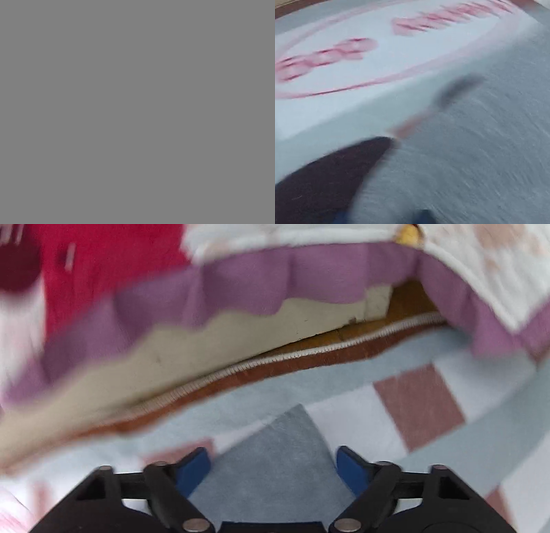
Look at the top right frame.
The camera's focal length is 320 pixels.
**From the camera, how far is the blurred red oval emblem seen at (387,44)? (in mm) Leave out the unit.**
278

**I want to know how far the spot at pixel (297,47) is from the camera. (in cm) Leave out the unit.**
26.0

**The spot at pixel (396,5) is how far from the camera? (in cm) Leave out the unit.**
32.0

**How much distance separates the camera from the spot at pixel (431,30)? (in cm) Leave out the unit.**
30.2

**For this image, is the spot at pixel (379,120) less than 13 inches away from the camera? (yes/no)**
Yes.

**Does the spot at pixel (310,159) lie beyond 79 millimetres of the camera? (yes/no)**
Yes.

